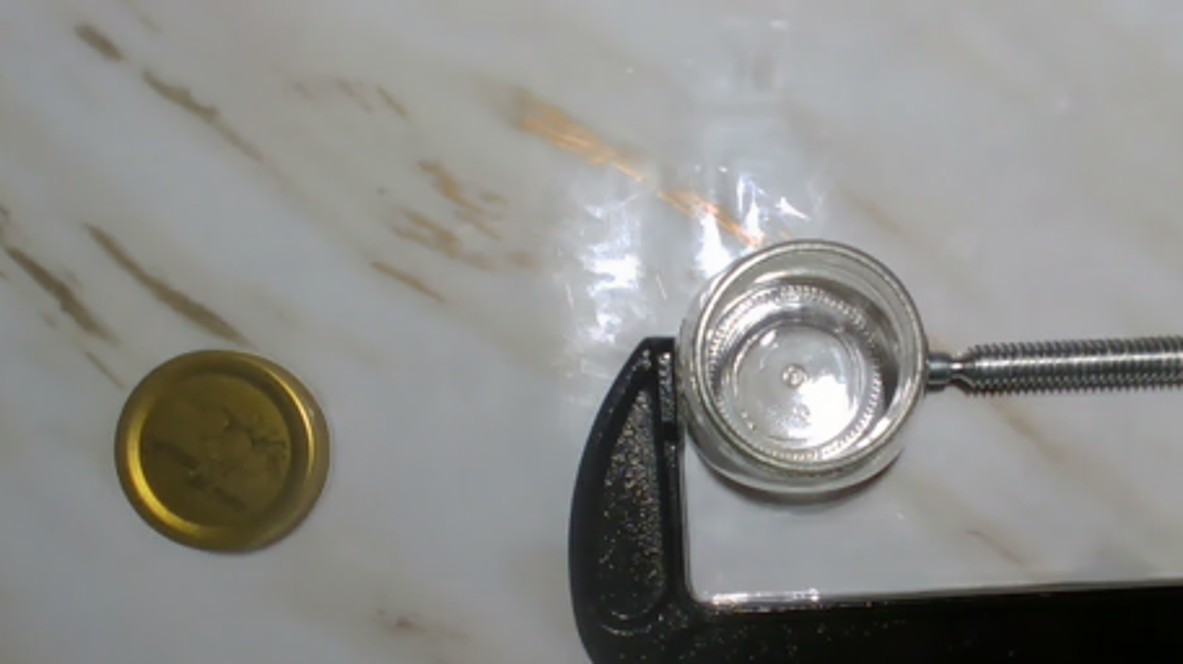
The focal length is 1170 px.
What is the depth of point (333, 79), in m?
0.423
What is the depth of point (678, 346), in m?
0.386
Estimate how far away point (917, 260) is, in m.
0.424
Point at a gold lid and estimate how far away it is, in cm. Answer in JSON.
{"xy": [219, 444], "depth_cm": 41.8}
